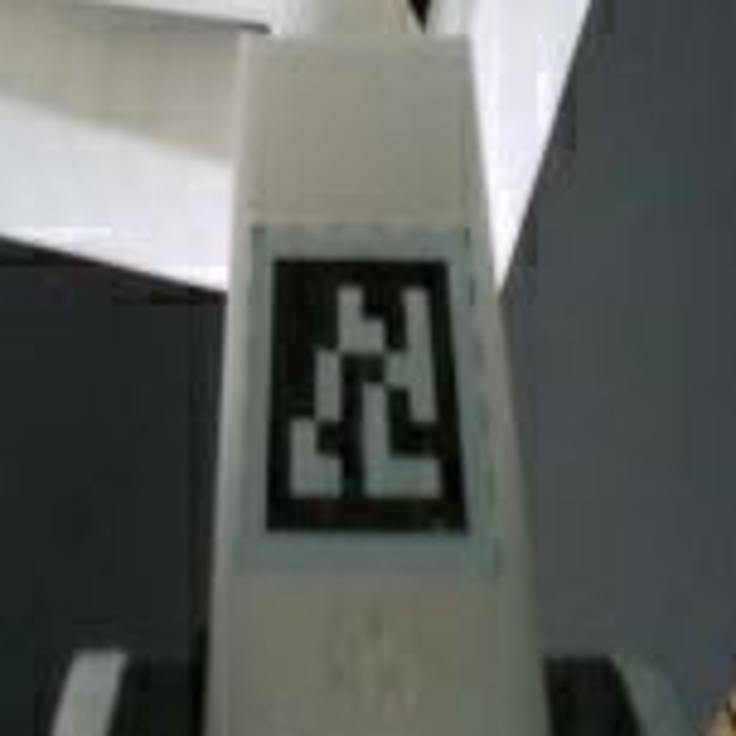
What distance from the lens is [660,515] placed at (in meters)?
0.25

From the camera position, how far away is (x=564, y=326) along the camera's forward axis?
0.712 ft

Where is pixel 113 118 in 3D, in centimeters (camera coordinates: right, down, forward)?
(-5.1, -2.8, 14.8)

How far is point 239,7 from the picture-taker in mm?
143

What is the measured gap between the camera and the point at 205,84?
0.15 meters

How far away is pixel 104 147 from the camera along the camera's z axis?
0.15m

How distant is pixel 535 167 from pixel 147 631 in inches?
6.88

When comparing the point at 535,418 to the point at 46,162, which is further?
the point at 535,418

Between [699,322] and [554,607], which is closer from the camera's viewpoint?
[699,322]

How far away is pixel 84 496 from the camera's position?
0.24 metres

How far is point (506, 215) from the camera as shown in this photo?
0.16 meters

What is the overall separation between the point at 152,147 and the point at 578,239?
0.11 metres

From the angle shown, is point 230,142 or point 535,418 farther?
point 535,418

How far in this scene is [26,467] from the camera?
0.23 metres

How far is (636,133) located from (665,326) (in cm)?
4.1

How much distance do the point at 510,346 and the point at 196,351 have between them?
0.09 meters

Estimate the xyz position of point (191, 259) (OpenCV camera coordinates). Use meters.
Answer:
(-0.038, -0.013, 0.162)

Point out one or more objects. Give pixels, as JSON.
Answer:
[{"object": "bar", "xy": [365, 346]}]
